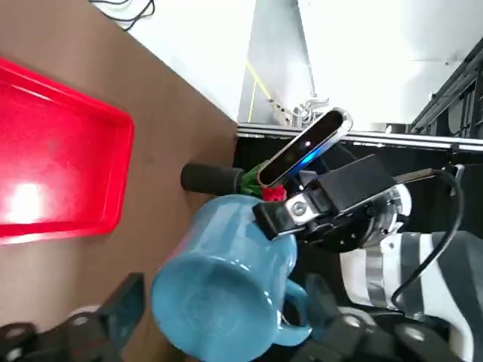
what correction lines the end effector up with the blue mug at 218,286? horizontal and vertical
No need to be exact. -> left: 1 centimeter and down: 1 centimeter
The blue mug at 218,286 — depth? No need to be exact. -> 17 centimeters
